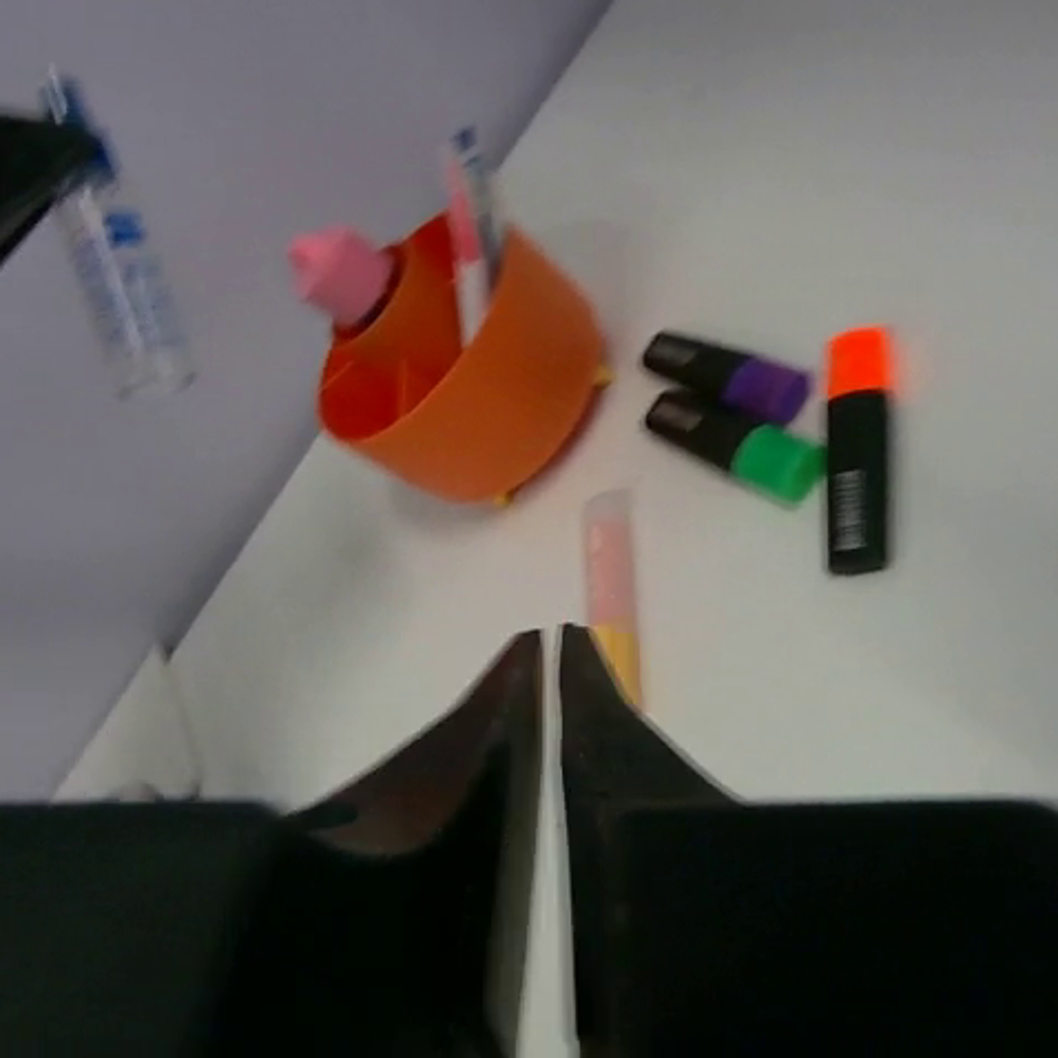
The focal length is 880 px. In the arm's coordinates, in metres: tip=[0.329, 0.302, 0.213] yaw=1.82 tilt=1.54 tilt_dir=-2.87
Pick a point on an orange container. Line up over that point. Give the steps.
Orange container: pixel (459, 421)
Going straight down, the gripper lands at: (949, 884)
Gap right in the image ≈ -0.149 m
Gap up in the image ≈ 0.226 m
Image right, in the arm's axes = (cos(yaw), sin(yaw)) = (cos(1.82), sin(1.82)) = (-0.247, 0.969)
Image up, in the arm's axes = (-sin(yaw), cos(yaw)) = (-0.969, -0.247)
Move = gap right × image right + gap up × image up = -0.149 × (-0.247, 0.969) + 0.226 × (-0.969, -0.247) = (-0.182, -0.200) m
Goal = tip + move = (0.329, 0.302) + (-0.182, -0.200) = (0.147, 0.102) m
Distance to move = √((-0.182)² + (-0.200)²) = 0.270 m
Lined up already (within 0.02 m)? 0.270 ≥ 0.02, so no
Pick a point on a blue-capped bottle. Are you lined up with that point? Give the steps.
Blue-capped bottle: pixel (100, 215)
Going straight down, the gripper lands at: (949, 884)
Gap right in the image ≈ -0.182 m
Gap up in the image ≈ 0.233 m
Image right, in the arm's axes = (cos(yaw), sin(yaw)) = (cos(1.82), sin(1.82)) = (-0.247, 0.969)
Image up, in the arm's axes = (-sin(yaw), cos(yaw)) = (-0.969, -0.247)
Move = gap right × image right + gap up × image up = -0.182 × (-0.247, 0.969) + 0.233 × (-0.969, -0.247) = (-0.181, -0.234) m
Goal = tip + move = (0.329, 0.302) + (-0.181, -0.234) = (0.148, 0.068) m
Distance to move = √((-0.181)² + (-0.234)²) = 0.296 m
Lined up (within 0.02 m)? 0.296 ≥ 0.02, so no
